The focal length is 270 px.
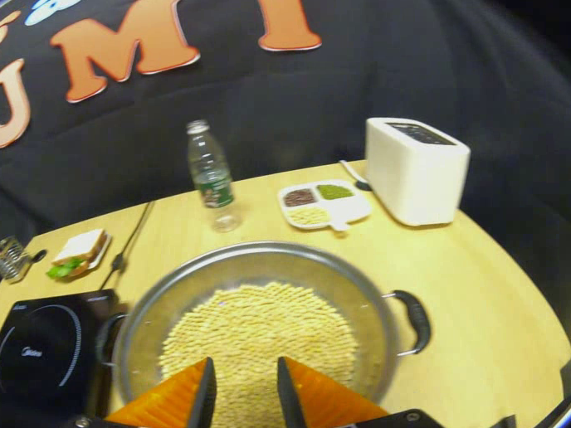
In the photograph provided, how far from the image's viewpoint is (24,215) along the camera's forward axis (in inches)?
22.95

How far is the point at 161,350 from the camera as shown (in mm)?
242

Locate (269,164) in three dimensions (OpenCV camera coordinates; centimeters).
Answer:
(-4.2, -15.7, 73.1)

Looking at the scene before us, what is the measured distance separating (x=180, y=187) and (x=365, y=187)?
0.489 m

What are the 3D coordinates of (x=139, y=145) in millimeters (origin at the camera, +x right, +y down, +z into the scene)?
(-368, -216, 599)

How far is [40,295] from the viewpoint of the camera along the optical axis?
331 mm

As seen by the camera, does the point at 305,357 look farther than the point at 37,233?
No

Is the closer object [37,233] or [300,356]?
[300,356]

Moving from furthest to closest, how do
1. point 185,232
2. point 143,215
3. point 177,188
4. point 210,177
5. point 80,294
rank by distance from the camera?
point 177,188, point 143,215, point 185,232, point 210,177, point 80,294

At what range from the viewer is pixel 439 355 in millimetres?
214

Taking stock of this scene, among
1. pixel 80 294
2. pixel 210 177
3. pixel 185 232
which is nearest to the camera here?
pixel 80 294

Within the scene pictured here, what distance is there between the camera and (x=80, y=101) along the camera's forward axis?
0.471 m

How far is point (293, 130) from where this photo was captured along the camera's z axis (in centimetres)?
68.6

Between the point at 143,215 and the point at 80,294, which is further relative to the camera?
the point at 143,215

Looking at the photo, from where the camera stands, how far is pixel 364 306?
0.766ft

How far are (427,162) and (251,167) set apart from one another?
1.607ft

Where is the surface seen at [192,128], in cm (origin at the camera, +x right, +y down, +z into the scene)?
(-13.8, -15.5, 38.1)

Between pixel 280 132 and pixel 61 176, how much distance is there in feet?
2.127

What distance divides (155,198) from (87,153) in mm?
255

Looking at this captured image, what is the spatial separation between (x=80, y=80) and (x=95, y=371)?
2.332ft

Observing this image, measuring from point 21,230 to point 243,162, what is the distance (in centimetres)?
85.4

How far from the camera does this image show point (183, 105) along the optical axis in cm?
57.3

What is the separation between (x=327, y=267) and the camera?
27.7 cm
